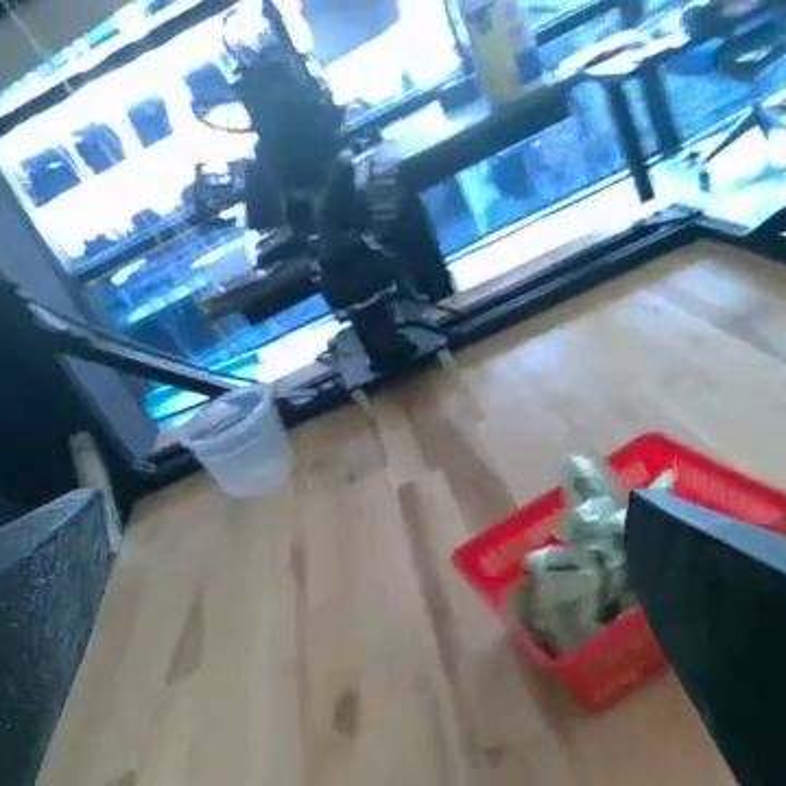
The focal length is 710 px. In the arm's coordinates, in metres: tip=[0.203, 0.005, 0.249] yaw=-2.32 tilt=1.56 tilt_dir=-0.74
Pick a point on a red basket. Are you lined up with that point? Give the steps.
Red basket: pixel (618, 658)
Where the gripper would land if it went straight down: below the picture
Gap right in the picture ≈ 0.040 m
Gap up in the picture ≈ 0.175 m
Picture right, in the arm's axes = (cos(yaw), sin(yaw)) = (cos(-2.32), sin(-2.32)) = (-0.681, -0.732)
Picture up, in the arm's axes = (-sin(yaw), cos(yaw)) = (0.732, -0.681)
Move = gap right · picture right + gap up · picture up = 0.040 · (-0.681, -0.732) + 0.175 · (0.732, -0.681) = (0.101, -0.148) m
New position = tip + move = (0.203, 0.005) + (0.101, -0.148) = (0.304, -0.143) m
Length of the move = √(0.101² + (-0.148)²) = 0.179 m
Lined up (within 0.02 m)? 0.179 ≥ 0.02, so no
